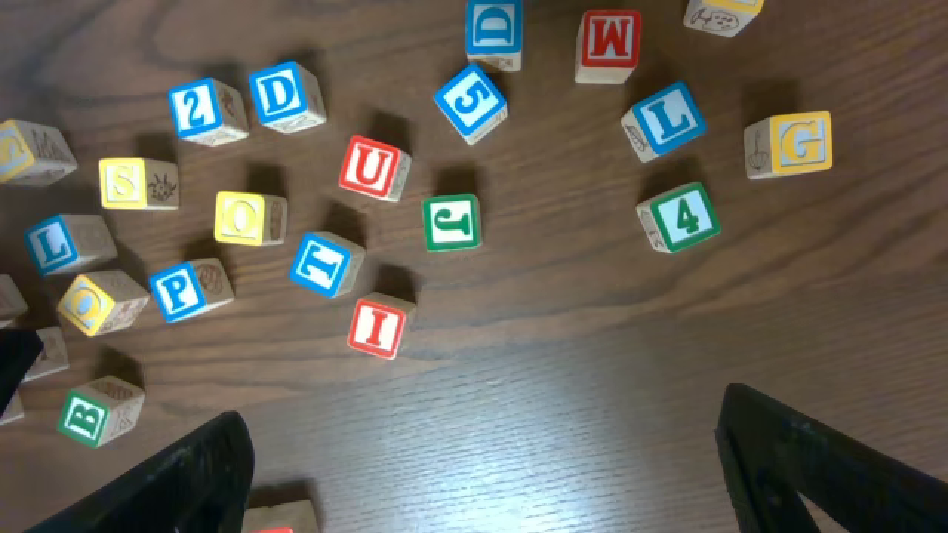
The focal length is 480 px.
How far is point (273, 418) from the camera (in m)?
0.320
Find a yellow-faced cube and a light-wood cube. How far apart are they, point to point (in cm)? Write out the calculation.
Yellow-faced cube: pixel (139, 185), depth ≈ 28.6 cm
Light-wood cube: pixel (104, 401), depth ≈ 30.2 cm
Gap across the image ≈ 13.9 cm
Depth gap = 30.2 − 28.6 = 1.6 cm
Distance = √(gap across the image² + depth gap²) = √(13.9² + 1.6²) = 14.0 cm
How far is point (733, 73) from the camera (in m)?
0.275
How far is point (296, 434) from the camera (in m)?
0.320
